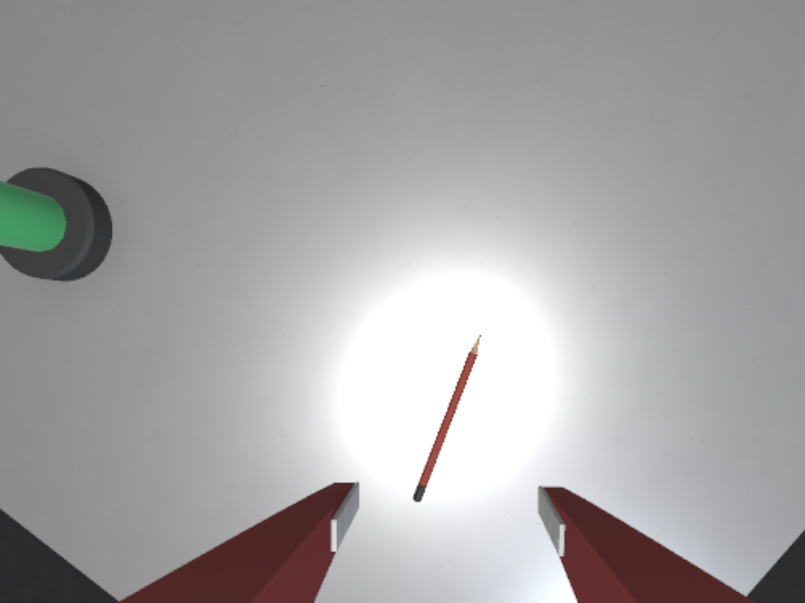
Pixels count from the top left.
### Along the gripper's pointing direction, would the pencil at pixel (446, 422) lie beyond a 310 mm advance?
No.

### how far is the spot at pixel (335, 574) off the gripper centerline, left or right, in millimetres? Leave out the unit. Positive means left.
99

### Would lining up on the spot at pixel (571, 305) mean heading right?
Yes.

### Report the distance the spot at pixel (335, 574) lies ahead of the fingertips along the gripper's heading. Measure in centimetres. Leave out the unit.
19.3

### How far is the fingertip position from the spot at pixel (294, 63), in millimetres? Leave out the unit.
364

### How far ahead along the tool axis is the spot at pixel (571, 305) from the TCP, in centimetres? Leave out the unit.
18.5

